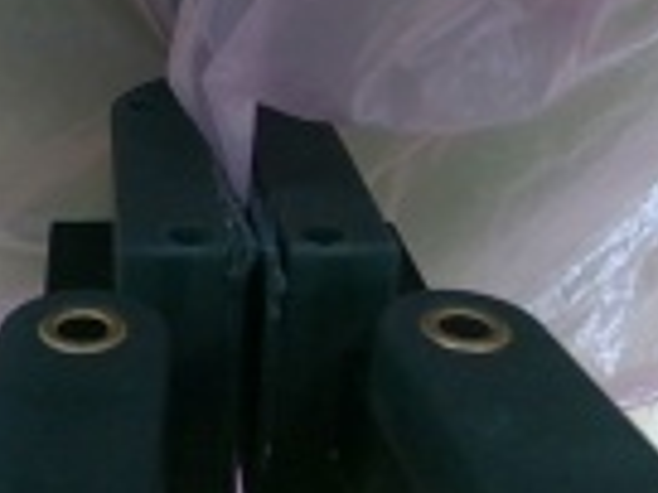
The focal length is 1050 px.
What is the true 3D distance from the point at <423, 408> to the point at <215, 447>? -> My estimate is 2.3 cm.
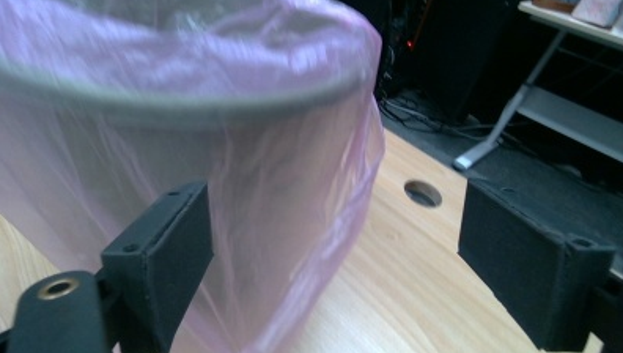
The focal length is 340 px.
What is the true 3D distance from the point at <516, 245> to the point at <499, 14>? -> My estimate is 168.4 cm.
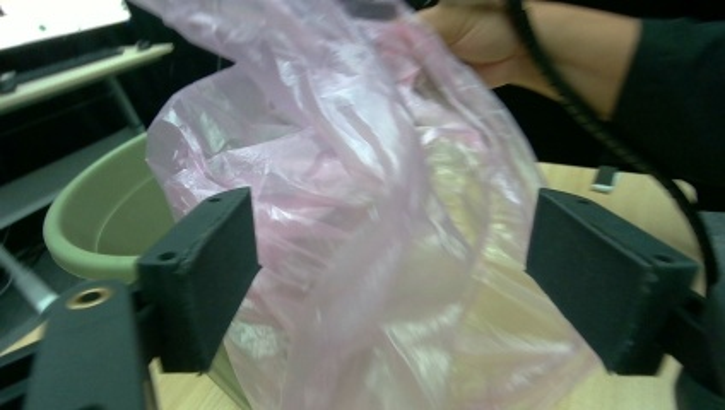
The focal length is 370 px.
What is the true 3D distance from the point at <21, 140> to the point at <5, 168>? -> My estimate is 13.0 cm.
